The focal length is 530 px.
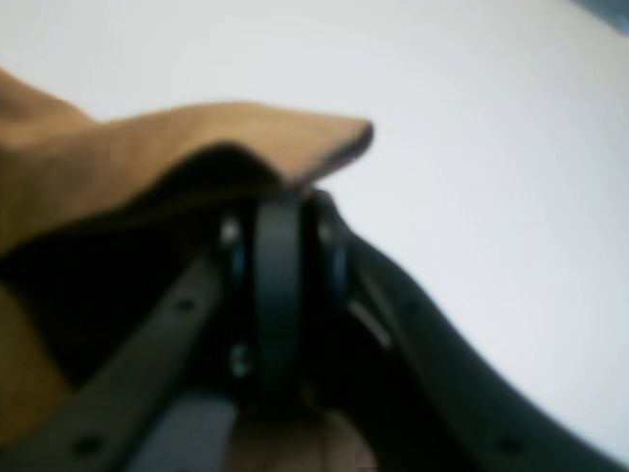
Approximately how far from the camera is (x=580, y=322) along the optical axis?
0.362 metres

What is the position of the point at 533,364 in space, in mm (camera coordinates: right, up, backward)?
(133, -79, -321)

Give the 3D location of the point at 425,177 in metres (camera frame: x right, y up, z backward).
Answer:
(0.076, 0.040, -0.367)

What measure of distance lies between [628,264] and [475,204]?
151 mm

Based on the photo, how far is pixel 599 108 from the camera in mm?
550

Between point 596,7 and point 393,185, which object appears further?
point 596,7

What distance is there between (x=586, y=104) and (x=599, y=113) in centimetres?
1.8

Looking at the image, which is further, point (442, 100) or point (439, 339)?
point (442, 100)

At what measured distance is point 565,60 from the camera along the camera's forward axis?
22.64 inches

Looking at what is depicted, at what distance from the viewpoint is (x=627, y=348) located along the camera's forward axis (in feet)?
1.218

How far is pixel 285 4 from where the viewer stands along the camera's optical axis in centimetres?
39.5

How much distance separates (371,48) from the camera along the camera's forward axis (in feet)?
1.376

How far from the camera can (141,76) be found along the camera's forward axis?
28.9 cm

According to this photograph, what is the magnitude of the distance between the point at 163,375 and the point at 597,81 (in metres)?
0.637

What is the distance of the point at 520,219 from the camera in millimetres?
390

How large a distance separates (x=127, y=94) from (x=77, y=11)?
0.197 feet

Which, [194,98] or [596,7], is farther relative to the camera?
[596,7]
